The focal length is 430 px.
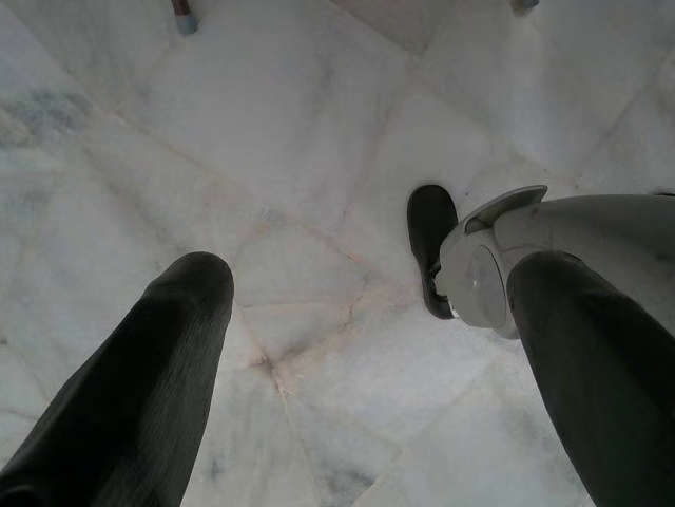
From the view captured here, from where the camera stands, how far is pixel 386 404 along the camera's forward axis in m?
0.64

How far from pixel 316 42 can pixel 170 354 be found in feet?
1.94

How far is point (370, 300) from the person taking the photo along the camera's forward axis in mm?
615

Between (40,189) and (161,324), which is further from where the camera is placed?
(40,189)

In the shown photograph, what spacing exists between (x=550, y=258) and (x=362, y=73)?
0.54 metres

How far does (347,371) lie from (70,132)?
0.53 meters

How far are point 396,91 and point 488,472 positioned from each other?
570mm

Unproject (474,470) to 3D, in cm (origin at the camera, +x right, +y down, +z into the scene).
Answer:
(20.0, 32.5, 64.2)

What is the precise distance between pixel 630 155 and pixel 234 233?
549mm

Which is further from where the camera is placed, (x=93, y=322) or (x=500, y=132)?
(x=93, y=322)

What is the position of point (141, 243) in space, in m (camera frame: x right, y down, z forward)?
(-0.290, -0.016, 0.624)

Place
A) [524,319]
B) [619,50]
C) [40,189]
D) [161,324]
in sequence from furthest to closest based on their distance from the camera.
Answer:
1. [40,189]
2. [619,50]
3. [524,319]
4. [161,324]

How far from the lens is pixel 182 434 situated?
2.86 inches

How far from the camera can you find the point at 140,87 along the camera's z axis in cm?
59.3

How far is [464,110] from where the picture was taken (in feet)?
1.87

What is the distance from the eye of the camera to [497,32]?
22.10 inches

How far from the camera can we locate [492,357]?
615 mm

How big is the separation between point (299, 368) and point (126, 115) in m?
0.44

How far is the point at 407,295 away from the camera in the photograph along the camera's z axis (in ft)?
2.00

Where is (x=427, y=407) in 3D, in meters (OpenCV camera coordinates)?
(0.128, 0.225, 0.632)

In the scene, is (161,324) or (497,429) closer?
(161,324)

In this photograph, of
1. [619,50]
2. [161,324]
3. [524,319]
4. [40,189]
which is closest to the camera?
[161,324]

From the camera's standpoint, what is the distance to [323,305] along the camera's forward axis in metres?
0.62
